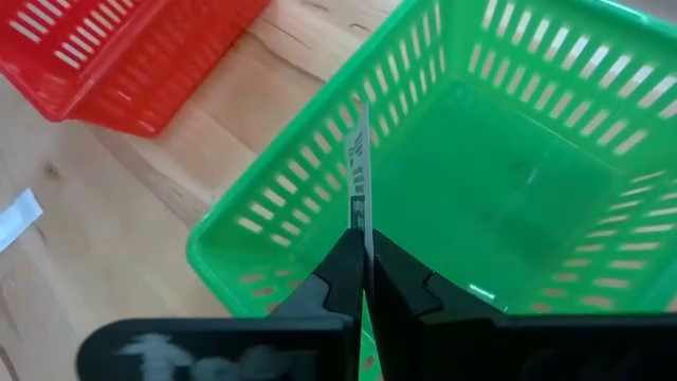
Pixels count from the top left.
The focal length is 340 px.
Pixel x=267, y=133 vs pixel x=590, y=176, which is nearer the lens?
Answer:
Pixel x=590, y=176 is the nearer one.
i need the depth for pixel x=51, y=361
Answer:
Its depth is about 18.0 cm.
Range to pixel x=134, y=77?
Answer:
Its depth is about 17.0 cm.
Is pixel x=582, y=23 out past 24 cm from the camera?
Answer:
no
Could you work out the distance between pixel x=590, y=176 and pixel x=49, y=266?
Answer:
Close to 28.4 cm.
Which is at a greater distance from the camera, pixel x=49, y=266 or pixel x=571, y=70?
Answer:
That would be pixel x=49, y=266.
